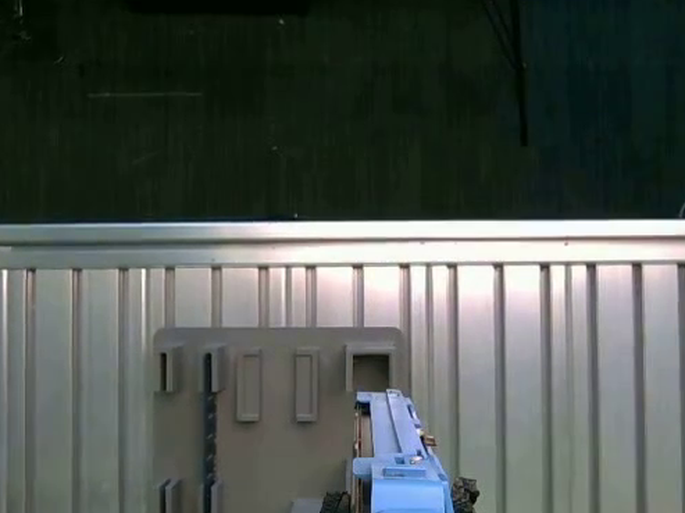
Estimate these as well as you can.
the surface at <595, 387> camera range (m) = 0.45
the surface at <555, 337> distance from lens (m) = 0.46
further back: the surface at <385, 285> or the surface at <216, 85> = surface at <216, 85>
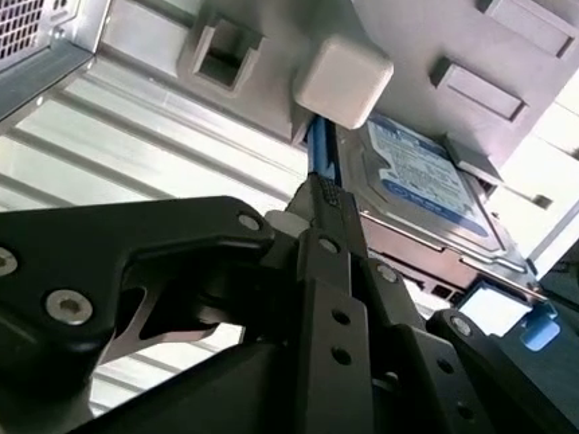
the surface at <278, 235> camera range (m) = 0.13
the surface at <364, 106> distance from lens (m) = 0.20
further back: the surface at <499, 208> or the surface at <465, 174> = surface at <499, 208>
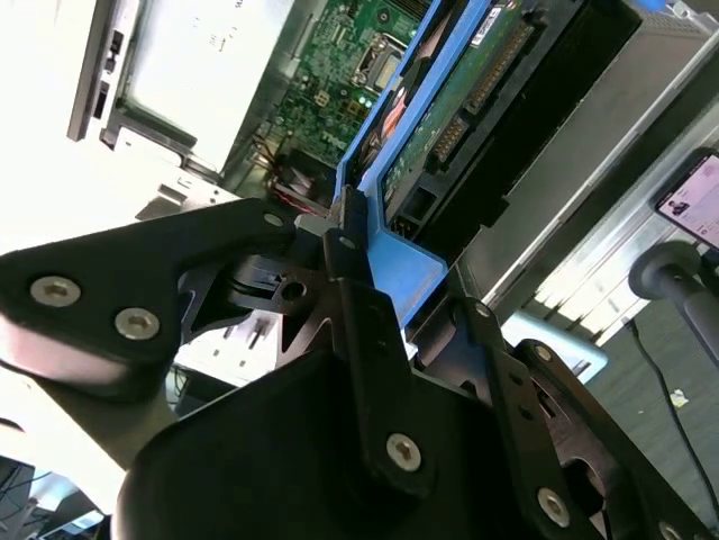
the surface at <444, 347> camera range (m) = 0.13
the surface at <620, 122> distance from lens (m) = 0.32
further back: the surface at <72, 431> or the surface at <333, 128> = surface at <333, 128>
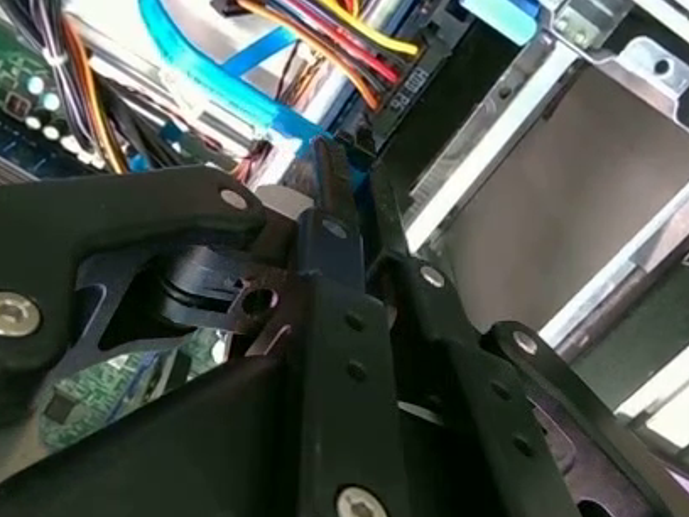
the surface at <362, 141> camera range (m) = 0.16
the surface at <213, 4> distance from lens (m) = 0.16
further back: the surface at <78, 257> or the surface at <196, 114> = surface at <196, 114>
